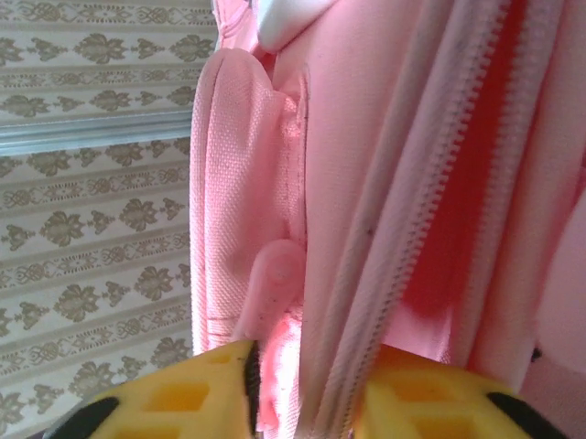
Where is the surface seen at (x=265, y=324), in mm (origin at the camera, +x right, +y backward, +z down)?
(-8, -102, 30)

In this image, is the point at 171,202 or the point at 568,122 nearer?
the point at 568,122

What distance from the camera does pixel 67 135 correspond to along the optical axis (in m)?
0.683

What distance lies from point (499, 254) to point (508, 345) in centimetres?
2.0

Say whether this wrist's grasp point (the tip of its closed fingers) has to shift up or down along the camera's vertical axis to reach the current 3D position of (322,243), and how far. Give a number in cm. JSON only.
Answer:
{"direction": "up", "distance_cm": 3.0}

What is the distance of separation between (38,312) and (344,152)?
0.728 m

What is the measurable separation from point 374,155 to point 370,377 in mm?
43

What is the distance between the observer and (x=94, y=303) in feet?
2.142

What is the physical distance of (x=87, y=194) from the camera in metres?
0.691

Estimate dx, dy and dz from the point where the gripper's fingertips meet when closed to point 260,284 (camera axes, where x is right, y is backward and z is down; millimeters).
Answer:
(-11, -9, -17)

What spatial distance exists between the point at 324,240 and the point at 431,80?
4.2 cm

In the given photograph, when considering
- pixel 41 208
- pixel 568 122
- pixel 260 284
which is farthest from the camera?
pixel 41 208

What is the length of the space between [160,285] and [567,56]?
0.730 m

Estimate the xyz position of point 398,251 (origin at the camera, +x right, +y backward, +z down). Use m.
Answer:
(0.019, -0.067, 0.006)

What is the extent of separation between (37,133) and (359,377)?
0.795 m

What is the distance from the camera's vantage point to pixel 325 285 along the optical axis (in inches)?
3.20

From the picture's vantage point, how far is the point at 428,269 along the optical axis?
0.086 metres

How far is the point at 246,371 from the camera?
76mm

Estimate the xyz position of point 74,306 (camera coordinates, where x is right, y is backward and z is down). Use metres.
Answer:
(-0.400, -0.640, 0.158)

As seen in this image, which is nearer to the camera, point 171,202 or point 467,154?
point 467,154

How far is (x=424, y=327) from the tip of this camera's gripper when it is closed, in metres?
0.032

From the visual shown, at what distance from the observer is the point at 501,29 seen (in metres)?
0.061

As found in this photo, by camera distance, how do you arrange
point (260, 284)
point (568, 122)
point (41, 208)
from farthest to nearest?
point (41, 208) → point (260, 284) → point (568, 122)

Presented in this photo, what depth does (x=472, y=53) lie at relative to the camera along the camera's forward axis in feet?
0.197

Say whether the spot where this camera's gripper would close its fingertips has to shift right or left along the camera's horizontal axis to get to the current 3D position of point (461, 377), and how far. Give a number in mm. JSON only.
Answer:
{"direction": "right", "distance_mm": 31}

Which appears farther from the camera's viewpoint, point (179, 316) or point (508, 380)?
point (179, 316)

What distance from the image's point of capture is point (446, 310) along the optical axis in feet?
0.276
